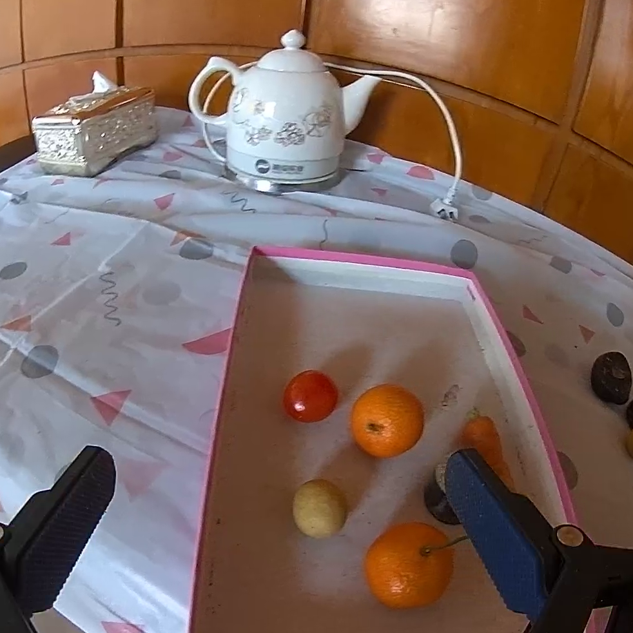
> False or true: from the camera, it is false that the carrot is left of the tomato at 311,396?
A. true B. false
A.
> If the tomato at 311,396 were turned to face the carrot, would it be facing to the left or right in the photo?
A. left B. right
B.
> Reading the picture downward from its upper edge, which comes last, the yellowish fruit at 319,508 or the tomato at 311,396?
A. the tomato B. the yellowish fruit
B.
